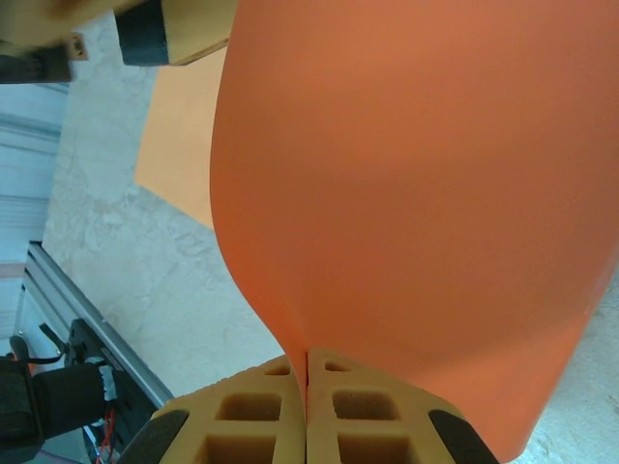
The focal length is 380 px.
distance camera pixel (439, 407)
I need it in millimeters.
about 65 millimeters

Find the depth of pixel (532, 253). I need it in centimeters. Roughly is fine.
about 16 centimeters

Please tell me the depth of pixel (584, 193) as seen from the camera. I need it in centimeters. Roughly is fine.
about 16 centimeters

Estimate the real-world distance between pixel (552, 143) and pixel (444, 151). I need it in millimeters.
about 45 millimeters

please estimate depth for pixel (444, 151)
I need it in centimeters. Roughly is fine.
about 16 centimeters

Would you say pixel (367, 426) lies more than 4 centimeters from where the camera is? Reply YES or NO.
YES

